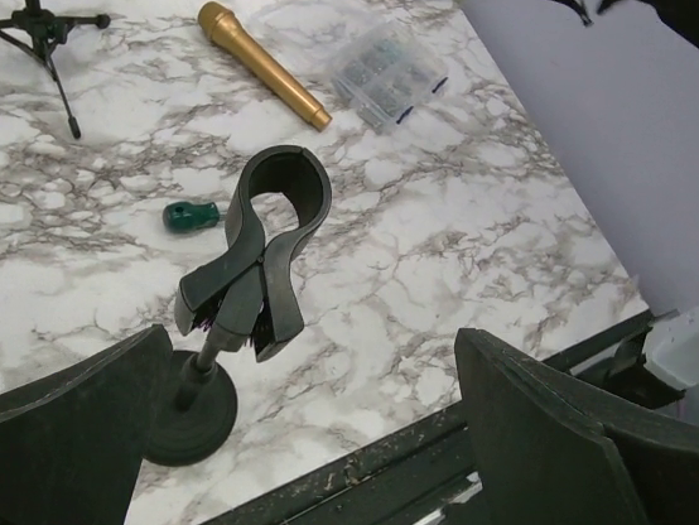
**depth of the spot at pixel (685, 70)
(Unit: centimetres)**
75.8

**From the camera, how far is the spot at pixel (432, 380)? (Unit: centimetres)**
60.0

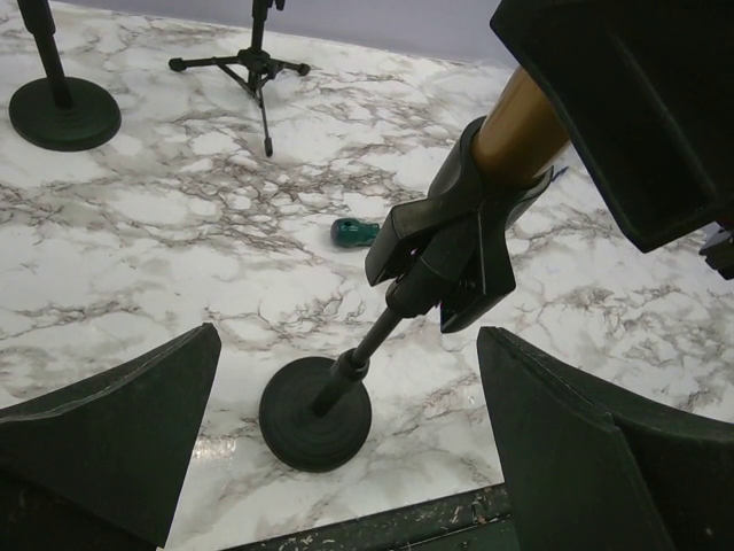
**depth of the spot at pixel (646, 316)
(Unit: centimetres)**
65.0

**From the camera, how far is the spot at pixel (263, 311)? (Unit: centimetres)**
47.9

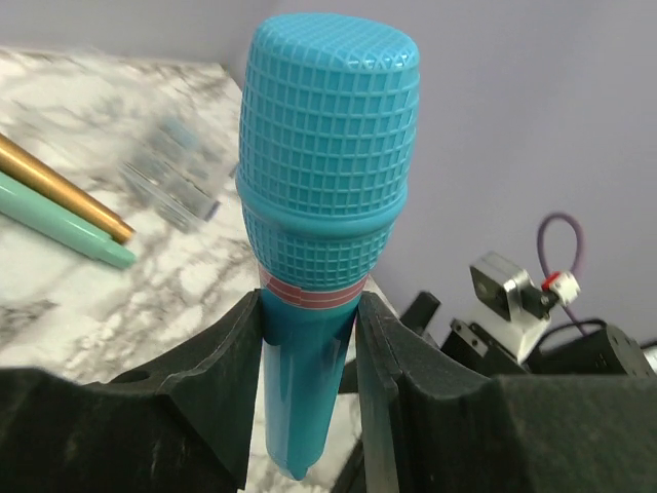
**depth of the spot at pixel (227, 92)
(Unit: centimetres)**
82.5

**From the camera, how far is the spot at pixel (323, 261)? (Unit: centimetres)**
10.2

